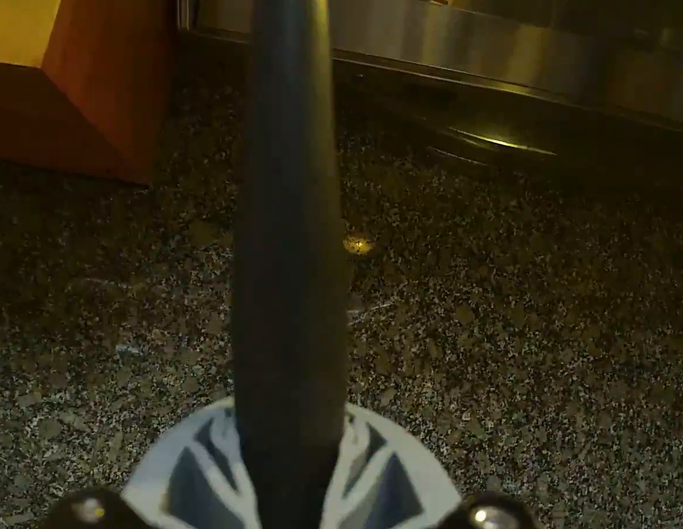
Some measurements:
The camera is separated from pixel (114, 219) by 21.6 in.
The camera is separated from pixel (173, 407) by 21.2 in.
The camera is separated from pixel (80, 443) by 20.7 in.
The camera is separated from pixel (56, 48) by 11.5 in.
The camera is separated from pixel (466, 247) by 23.0 in.
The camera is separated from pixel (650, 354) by 23.5 in.
